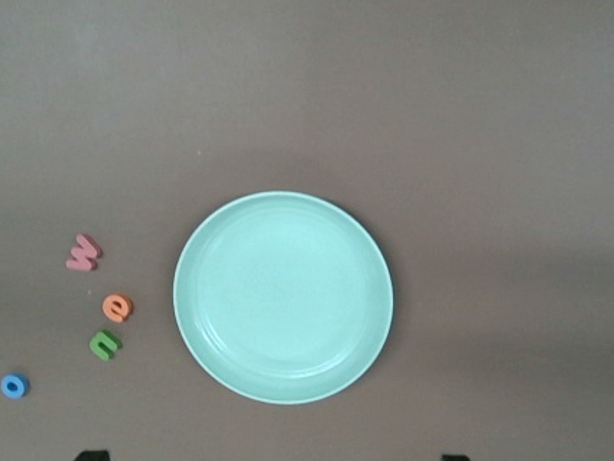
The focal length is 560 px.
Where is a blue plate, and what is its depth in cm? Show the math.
Position in the image: (282, 294)
Edges: (205, 220), (361, 375)
Apparent size = √((361 - 205)² + (375 - 220)²) = 220 px
Physical size ≈ 19.9 cm
Distance from the camera = focal length × physical size / apparent size = 560 × 19.9 / 220 = 50.7 cm
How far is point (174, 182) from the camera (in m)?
0.512
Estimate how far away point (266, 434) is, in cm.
56.3
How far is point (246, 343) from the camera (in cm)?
53.7
